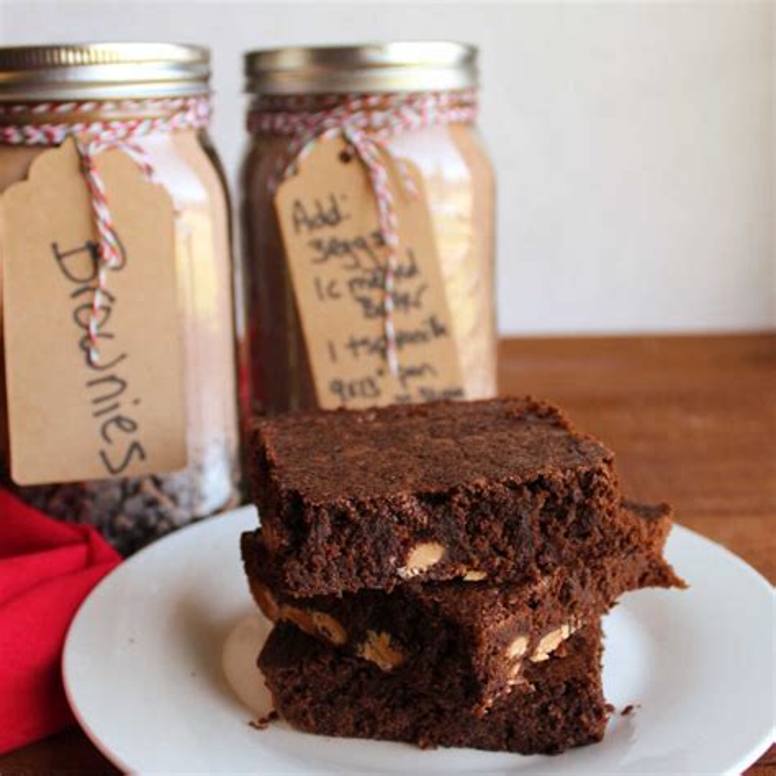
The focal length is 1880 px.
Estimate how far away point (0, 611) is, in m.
0.548
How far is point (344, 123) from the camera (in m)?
0.648
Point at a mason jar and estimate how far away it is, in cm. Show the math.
Position in the image: (415, 143)
Opposite edges: (316, 405), (388, 45)
Size in the image = √((388 − 316)² + (405 − 45)²) = 367 px
True size ≈ 13.0 cm
Distance = focal length × true size ÷ size in the image = 1880 × 13.0 ÷ 367 = 66.6 cm
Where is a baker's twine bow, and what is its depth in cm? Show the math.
Position in the image: (367, 148)
Opposite edges: (344, 99), (397, 374)
Size in the image = √((397 − 344)² + (374 − 99)²) = 280 px
True size ≈ 9.7 cm
Distance = focal length × true size ÷ size in the image = 1880 × 9.7 ÷ 280 = 65.1 cm
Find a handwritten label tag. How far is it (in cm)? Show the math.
Position in the image: (357, 285)
Opposite edges: (318, 144), (406, 400)
Size in the image = √((406 − 318)² + (400 − 144)²) = 271 px
True size ≈ 9.5 cm
Distance = focal length × true size ÷ size in the image = 1880 × 9.5 ÷ 271 = 65.9 cm
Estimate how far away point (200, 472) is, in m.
0.642
